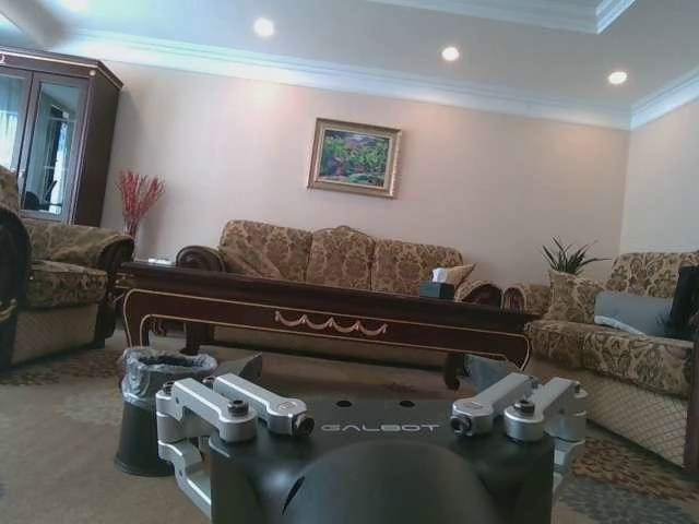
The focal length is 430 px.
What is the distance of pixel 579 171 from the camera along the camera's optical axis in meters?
4.049

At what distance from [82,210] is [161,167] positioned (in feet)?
2.479

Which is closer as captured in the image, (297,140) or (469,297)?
(469,297)

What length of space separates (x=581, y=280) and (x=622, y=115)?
8.121ft

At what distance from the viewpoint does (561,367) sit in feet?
7.098

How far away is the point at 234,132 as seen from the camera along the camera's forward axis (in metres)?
3.927

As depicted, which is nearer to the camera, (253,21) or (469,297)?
(469,297)

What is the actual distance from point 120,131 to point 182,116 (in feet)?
1.905

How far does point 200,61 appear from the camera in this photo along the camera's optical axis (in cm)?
392.7

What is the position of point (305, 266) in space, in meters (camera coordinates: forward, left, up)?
(3.584, 0.326, -0.016)

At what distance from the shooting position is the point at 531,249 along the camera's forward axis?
398.7cm

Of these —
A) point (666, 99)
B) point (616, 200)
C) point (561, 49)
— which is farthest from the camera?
point (616, 200)

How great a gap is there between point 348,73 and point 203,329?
8.874ft

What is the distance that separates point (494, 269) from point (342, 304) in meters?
2.619

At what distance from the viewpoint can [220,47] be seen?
3888mm

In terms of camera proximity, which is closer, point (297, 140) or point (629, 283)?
point (629, 283)

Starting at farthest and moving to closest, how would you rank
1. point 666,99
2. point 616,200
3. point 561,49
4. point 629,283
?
point 616,200 > point 666,99 > point 561,49 > point 629,283

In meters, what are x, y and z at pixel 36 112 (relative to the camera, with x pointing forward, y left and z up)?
(3.456, 2.510, 1.242)

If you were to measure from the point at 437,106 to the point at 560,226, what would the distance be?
63.98 inches

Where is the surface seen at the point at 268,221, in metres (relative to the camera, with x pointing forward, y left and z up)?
(3.907, 0.694, 0.401)

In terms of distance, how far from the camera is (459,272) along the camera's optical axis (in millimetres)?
3199

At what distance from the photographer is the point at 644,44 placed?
3137 millimetres

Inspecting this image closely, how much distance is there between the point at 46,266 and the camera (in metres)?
1.837
